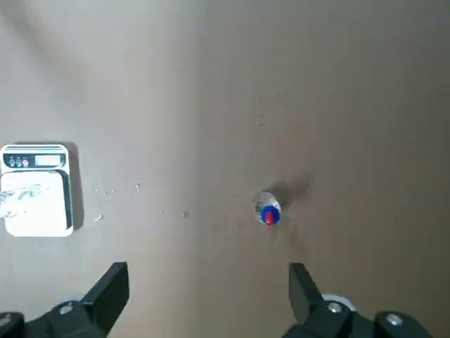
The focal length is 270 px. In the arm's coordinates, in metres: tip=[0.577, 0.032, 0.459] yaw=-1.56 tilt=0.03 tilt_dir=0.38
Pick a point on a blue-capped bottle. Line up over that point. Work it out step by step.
Blue-capped bottle: at (268, 209)
Going straight down, the gripper lands at: (225, 176)
Gap right in the picture ≈ 0.082 m
Gap up in the picture ≈ -0.051 m
Picture right, in the arm's axes = (cos(yaw), sin(yaw)) = (cos(-1.56), sin(-1.56)) = (0.011, -1.000)
Picture up, in the arm's axes = (-sin(yaw), cos(yaw)) = (1.000, 0.011)
Move = gap right * picture right + gap up * picture up = 0.082 * (0.011, -1.000) + (-0.051) * (1.000, 0.011) = (-0.050, -0.083) m
Target = tip + move = (0.577, 0.032) + (-0.050, -0.083) = (0.527, -0.051) m
Distance to move = sqrt((-0.050)^2 + (-0.083)^2) = 0.097 m
Lined up before the move (within 0.02 m)? 0.097 >= 0.02, so no
